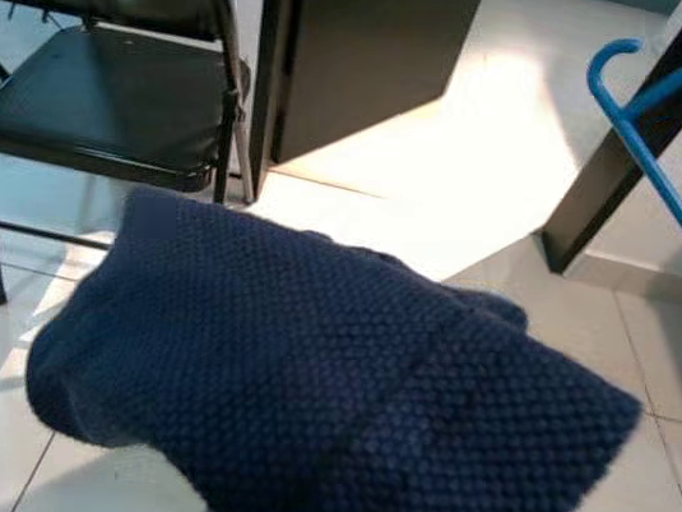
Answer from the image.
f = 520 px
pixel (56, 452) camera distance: 82 centimeters
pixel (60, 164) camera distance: 78 centimeters
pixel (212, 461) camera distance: 8 centimeters
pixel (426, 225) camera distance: 132 centimeters
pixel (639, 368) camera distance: 118 centimeters
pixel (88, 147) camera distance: 76 centimeters
